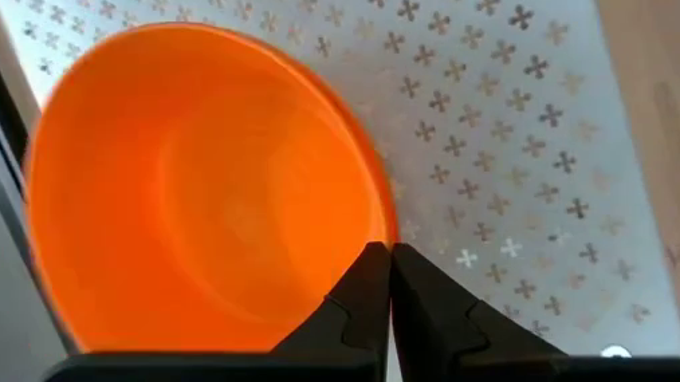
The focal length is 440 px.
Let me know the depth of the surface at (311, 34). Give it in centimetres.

The depth of the surface at (311, 34) is 14.8 centimetres.

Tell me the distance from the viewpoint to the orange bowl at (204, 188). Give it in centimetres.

The distance from the camera to the orange bowl at (204, 188) is 15.4 centimetres.

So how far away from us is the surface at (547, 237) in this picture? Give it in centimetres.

The distance between the lens and the surface at (547, 237) is 13.9 centimetres.

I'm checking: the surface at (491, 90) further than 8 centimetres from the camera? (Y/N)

Y

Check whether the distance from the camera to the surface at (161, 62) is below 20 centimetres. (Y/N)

Y

